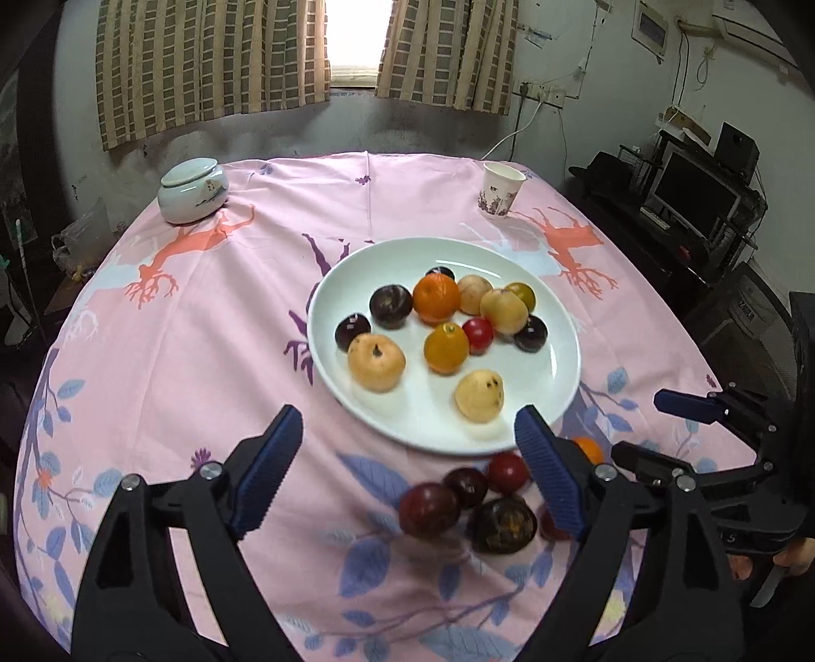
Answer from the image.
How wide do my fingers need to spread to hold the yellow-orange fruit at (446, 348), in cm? 3.8 cm
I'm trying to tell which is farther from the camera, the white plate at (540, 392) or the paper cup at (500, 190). The paper cup is further.
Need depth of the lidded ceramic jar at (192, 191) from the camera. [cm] It's roughly 38.3 cm from the lens.
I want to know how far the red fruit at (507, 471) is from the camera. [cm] 19.6 cm, roughly.
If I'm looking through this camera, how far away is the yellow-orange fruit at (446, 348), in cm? About 25.4 cm.
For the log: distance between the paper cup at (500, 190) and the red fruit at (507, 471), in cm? I get 40.8 cm.
